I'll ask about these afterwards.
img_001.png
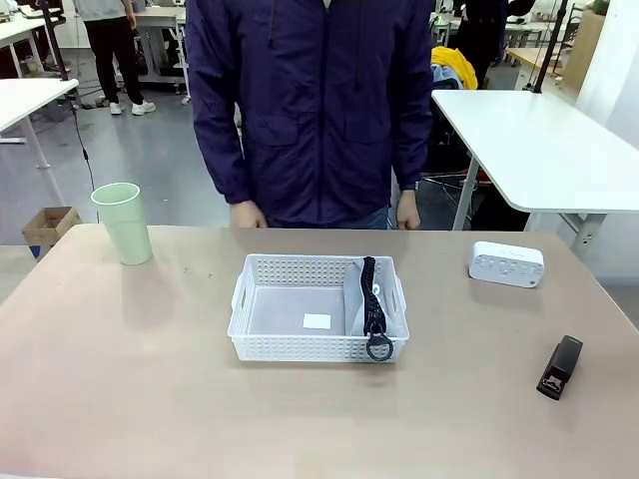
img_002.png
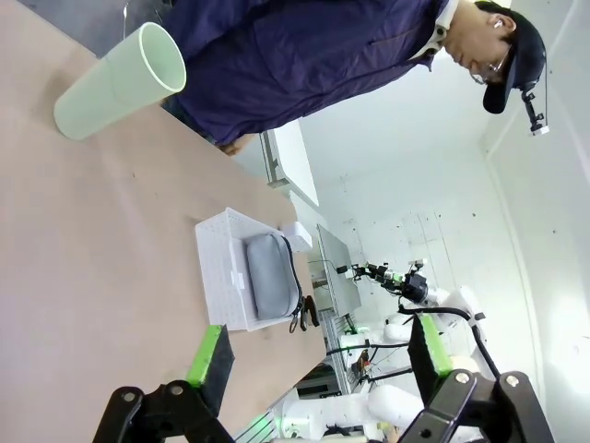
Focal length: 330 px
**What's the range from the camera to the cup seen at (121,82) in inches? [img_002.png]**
11.2 in.

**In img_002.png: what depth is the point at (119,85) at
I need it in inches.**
11.3 in.

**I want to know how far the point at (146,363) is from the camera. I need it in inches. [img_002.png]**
14.9 in.

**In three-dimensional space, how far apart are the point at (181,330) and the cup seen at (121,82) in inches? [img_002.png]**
13.9 in.

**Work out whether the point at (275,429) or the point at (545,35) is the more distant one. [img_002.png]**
The point at (545,35).

